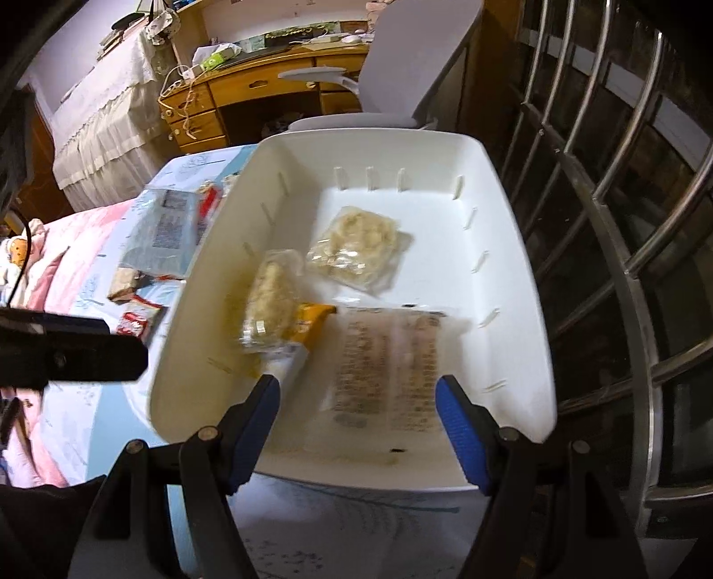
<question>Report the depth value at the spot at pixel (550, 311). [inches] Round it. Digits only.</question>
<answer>15</answer>
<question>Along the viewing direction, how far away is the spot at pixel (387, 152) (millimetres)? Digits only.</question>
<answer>280</answer>
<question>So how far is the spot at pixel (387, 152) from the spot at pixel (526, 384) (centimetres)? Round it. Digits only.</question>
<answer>27</answer>
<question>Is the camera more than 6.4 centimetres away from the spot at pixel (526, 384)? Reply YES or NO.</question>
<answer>YES.</answer>
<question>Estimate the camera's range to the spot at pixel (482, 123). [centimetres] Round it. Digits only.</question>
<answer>64</answer>
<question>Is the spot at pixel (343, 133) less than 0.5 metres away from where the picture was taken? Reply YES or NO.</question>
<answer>YES.</answer>
